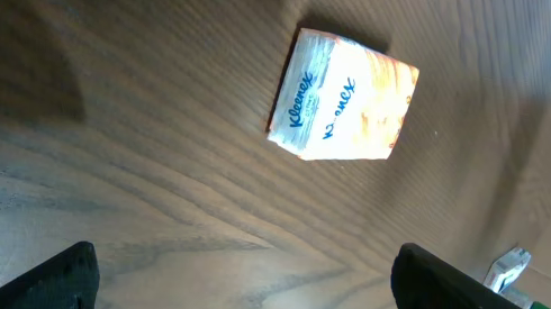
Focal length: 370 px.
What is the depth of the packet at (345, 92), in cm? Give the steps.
Real size ≈ 5.1 cm
Edges: (324, 159), (361, 46)
Apparent size = √((361 - 324)² + (159 - 46)²) = 119 px
Depth = focal length × real size / apparent size = 370 × 5.1 / 119 = 15.9 cm
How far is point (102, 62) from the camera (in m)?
0.12
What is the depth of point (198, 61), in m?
0.14
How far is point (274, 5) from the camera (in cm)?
15.3
